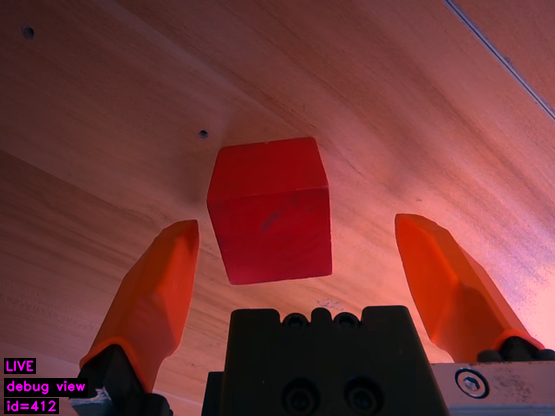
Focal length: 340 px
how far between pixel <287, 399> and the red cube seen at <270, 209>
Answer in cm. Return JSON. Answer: {"value_cm": 6.0}
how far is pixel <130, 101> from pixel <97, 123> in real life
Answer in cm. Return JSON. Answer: {"value_cm": 1.7}
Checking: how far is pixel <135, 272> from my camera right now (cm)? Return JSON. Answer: {"value_cm": 10.3}
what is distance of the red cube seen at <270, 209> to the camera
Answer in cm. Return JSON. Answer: {"value_cm": 11.0}
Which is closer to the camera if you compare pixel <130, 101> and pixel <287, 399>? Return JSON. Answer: {"value": "pixel <287, 399>"}
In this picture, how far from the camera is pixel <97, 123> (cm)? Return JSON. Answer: {"value_cm": 13.6}
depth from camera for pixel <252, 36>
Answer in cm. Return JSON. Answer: {"value_cm": 11.9}
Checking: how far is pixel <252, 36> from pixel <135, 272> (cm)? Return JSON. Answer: {"value_cm": 8.9}
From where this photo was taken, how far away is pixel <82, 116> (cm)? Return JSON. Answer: {"value_cm": 13.4}
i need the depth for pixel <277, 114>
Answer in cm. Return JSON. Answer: {"value_cm": 13.6}
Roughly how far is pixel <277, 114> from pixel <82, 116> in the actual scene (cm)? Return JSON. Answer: {"value_cm": 7.7}
